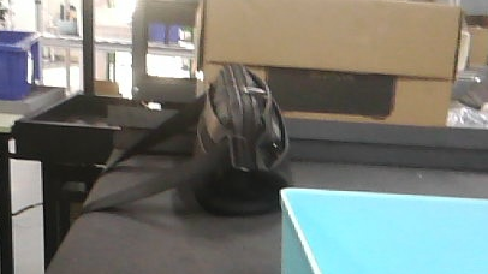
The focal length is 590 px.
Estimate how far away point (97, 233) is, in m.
0.69
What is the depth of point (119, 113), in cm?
107.6
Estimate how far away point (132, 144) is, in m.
1.09
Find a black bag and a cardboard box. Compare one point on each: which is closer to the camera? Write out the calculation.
Black bag: at (236, 173), depth ≈ 73.2 cm
Cardboard box: at (341, 57), depth ≈ 108.7 cm
Comparison: 73.2 < 108.7
Closer: black bag
